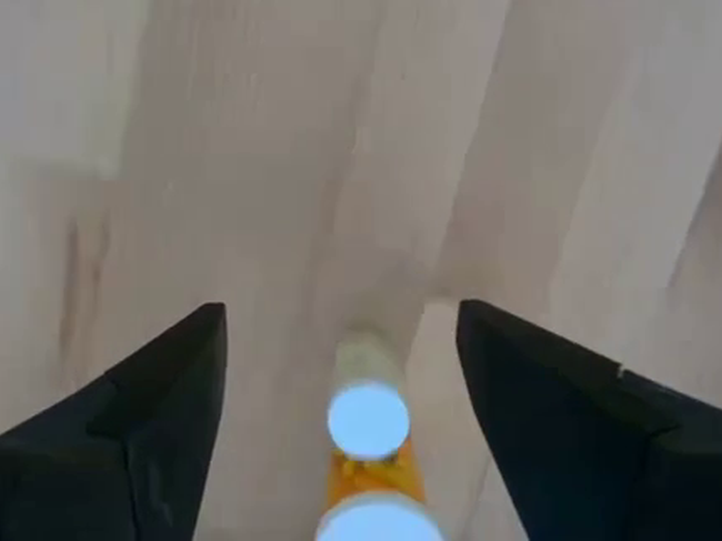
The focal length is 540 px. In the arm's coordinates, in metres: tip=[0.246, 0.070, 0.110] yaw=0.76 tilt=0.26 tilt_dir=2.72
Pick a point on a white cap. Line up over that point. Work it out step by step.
White cap: at (378, 515)
Going straight down, the gripper lands at: (343, 243)
Error right in the picture ≈ 0.013 m
Error up in the picture ≈ -0.082 m
Picture right, in the arm's axes = (cos(yaw), sin(yaw)) = (cos(0.76), sin(0.76)) = (0.725, 0.689)
Picture up, in the arm's axes = (-sin(yaw), cos(yaw)) = (-0.689, 0.725)
Move = error right × picture right + error up × picture up = 0.013 × (0.725, 0.689) + (-0.082) × (-0.689, 0.725) = (0.066, -0.050) m
Goal = tip + move = (0.246, 0.070) + (0.066, -0.050) = (0.312, 0.020) m
Distance to move = √(0.066² + (-0.050)²) = 0.083 m
Lined up before the move (within 0.02 m)? 0.083 ≥ 0.02, so no
